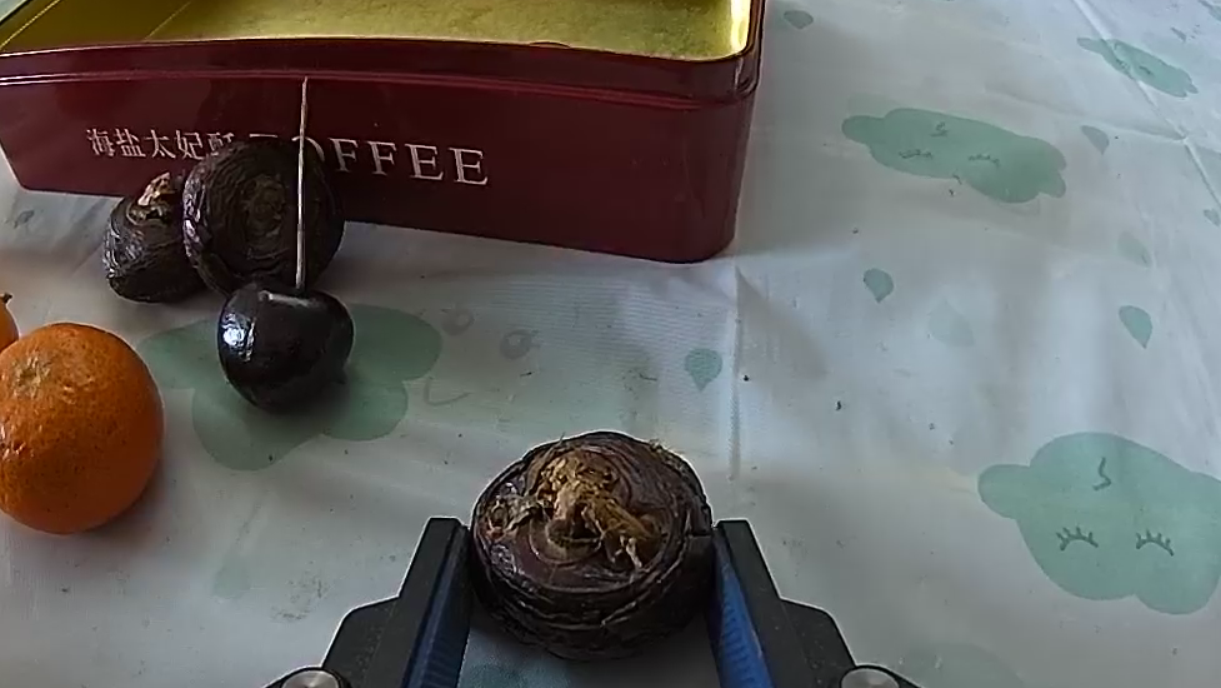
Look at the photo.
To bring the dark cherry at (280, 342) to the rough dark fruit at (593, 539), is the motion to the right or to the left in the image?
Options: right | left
right
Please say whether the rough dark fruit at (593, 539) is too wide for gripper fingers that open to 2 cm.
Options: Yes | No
Yes
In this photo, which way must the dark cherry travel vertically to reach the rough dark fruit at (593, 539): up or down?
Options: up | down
down
